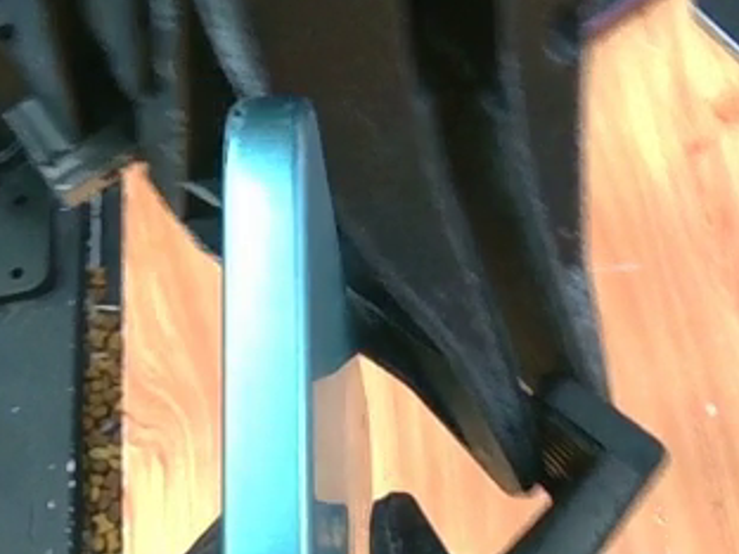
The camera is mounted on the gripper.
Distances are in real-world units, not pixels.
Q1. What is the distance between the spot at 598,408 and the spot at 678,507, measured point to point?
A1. 0.220 m

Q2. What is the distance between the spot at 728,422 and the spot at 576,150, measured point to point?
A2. 0.260 m

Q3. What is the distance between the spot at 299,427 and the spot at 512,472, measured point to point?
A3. 0.096 m

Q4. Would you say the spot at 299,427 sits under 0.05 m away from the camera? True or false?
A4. False

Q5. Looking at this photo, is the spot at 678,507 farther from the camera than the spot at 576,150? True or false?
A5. True

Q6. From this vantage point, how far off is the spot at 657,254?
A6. 0.414 m

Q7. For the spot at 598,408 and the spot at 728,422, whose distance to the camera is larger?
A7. The spot at 728,422

